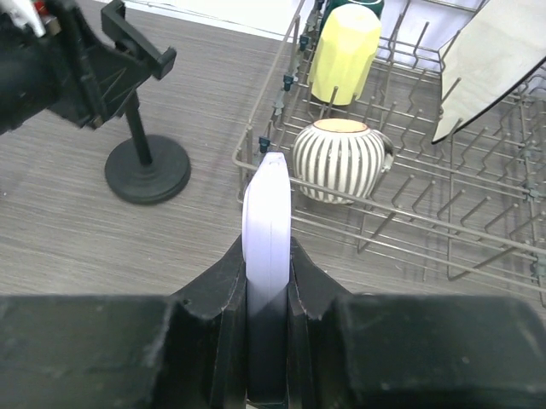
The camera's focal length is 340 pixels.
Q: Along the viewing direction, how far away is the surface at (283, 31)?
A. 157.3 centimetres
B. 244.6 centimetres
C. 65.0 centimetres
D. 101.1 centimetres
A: C
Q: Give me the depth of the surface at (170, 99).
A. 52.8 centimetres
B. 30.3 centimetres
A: A
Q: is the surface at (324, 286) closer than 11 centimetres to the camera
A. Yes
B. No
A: A
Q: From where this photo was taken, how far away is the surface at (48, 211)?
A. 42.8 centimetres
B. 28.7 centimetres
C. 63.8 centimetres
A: A
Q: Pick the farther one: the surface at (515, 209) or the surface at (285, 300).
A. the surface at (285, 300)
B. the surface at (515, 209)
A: B
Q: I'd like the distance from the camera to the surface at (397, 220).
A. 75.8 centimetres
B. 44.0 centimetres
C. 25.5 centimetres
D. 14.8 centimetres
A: B
